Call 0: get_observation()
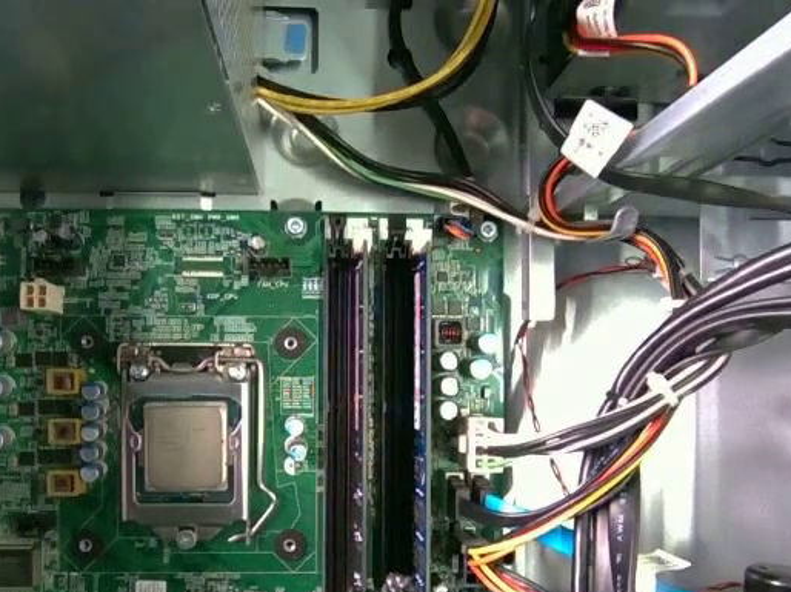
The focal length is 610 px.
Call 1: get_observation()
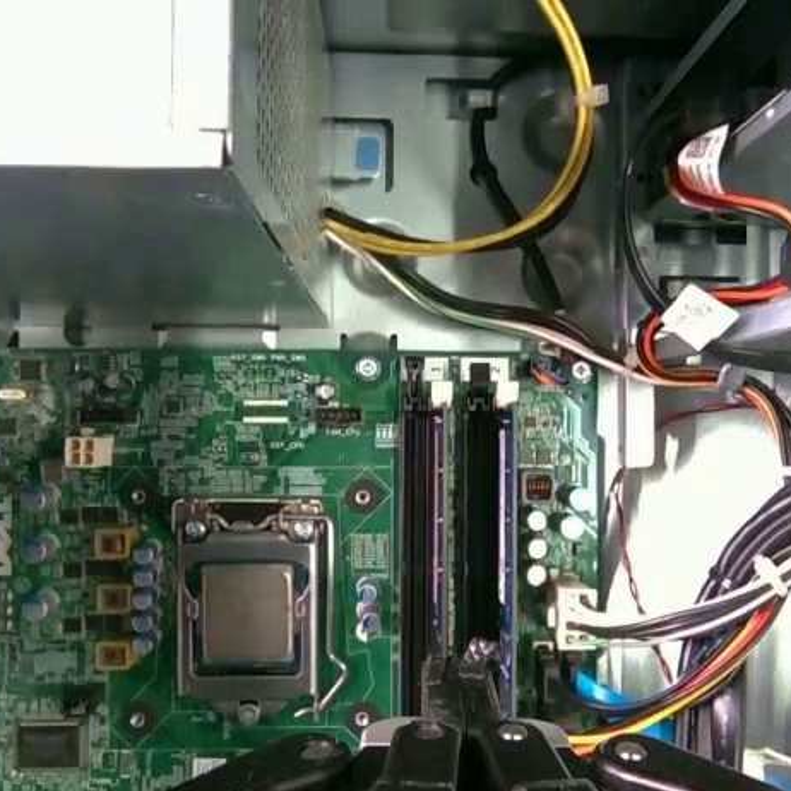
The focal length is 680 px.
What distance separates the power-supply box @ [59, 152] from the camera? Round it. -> Around 3 inches.
